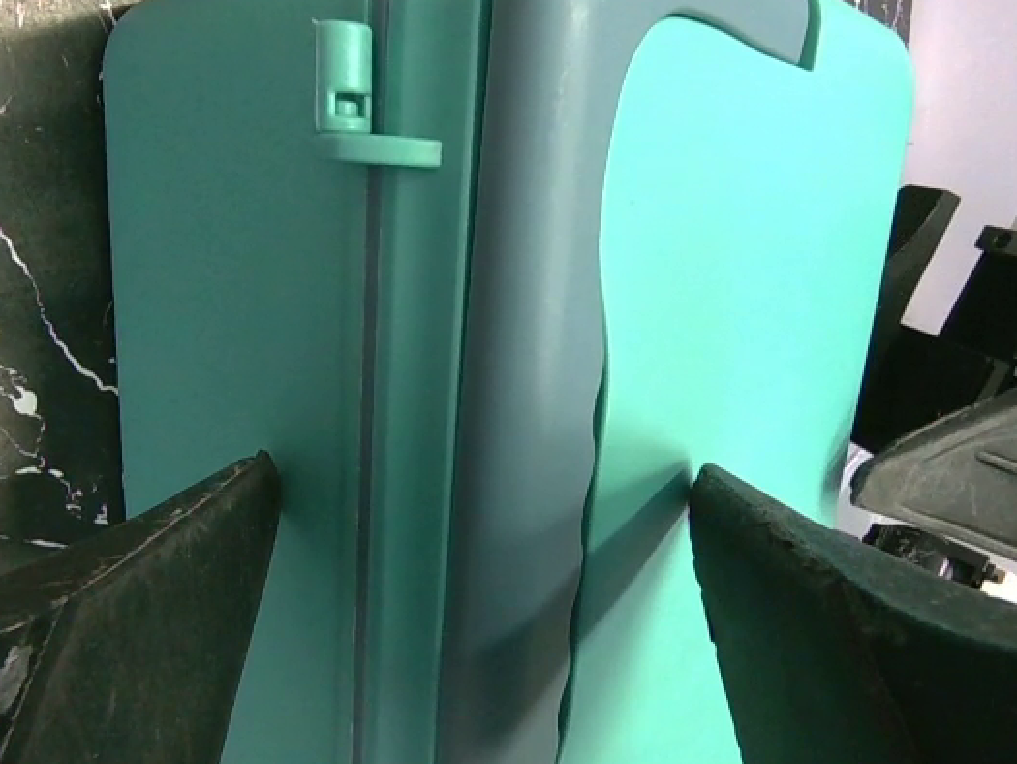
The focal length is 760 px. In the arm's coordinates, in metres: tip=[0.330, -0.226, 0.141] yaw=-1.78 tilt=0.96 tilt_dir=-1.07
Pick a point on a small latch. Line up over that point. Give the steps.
Small latch: at (343, 43)
Spot straight below the gripper: (478, 476)
Gap right in the picture ≈ -0.029 m
Gap up in the picture ≈ 0.076 m
Picture right, in the arm's axes = (cos(yaw), sin(yaw)) = (cos(-1.78), sin(-1.78)) = (-0.208, -0.978)
Picture up, in the arm's axes = (-sin(yaw), cos(yaw)) = (0.978, -0.208)
Move = gap right · picture right + gap up · picture up = -0.029 · (-0.208, -0.978) + 0.076 · (0.978, -0.208) = (0.080, 0.013) m
New position = tip + move = (0.330, -0.226) + (0.080, 0.013) = (0.410, -0.213) m
Distance to move = √(0.080² + 0.013²) = 0.081 m
Lined up before the move (within 0.02 m)? 0.081 ≥ 0.02, so no
